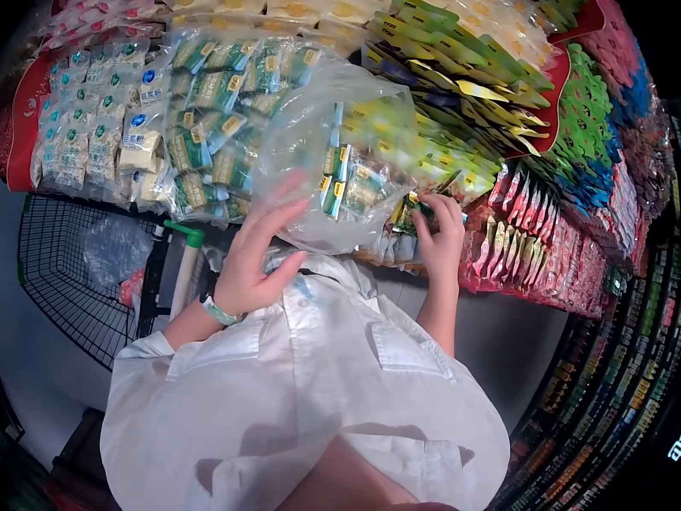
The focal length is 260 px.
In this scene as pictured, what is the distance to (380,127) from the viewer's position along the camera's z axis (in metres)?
0.336

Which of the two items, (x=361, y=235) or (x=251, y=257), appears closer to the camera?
(x=251, y=257)

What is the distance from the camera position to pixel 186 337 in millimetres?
281

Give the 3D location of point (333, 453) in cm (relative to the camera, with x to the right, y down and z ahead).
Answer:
(-0.3, 13.3, 14.0)

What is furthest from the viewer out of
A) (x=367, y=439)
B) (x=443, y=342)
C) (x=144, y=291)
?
(x=144, y=291)

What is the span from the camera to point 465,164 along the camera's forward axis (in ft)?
1.248

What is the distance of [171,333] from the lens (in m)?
0.287

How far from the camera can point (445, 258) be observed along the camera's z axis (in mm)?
370

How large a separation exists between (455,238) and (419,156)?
132 millimetres

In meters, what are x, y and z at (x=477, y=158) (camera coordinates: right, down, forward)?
(0.234, -0.167, 0.381)

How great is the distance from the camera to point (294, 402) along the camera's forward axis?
0.562 feet

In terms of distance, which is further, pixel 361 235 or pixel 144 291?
pixel 144 291

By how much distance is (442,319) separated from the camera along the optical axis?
1.294ft

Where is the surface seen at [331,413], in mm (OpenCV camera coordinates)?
(-6, 118, 170)

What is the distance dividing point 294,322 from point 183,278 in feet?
0.907

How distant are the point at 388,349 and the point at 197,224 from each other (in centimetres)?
38.5

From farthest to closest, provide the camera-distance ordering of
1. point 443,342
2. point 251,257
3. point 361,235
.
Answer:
point 443,342 → point 361,235 → point 251,257

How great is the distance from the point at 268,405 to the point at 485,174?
0.466m

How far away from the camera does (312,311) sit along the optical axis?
287 millimetres

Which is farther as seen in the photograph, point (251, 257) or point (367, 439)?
point (251, 257)

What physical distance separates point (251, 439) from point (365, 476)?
8.3 cm

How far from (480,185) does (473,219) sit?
0.226 feet

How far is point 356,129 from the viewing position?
34.0 cm
